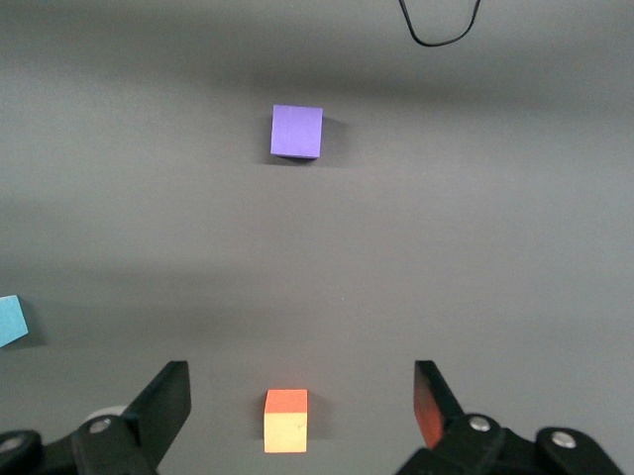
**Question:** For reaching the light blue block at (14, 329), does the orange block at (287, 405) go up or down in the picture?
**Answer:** up

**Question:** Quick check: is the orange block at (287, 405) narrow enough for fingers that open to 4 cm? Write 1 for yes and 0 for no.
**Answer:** 0

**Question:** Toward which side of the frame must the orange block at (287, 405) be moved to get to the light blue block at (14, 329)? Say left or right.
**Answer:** left

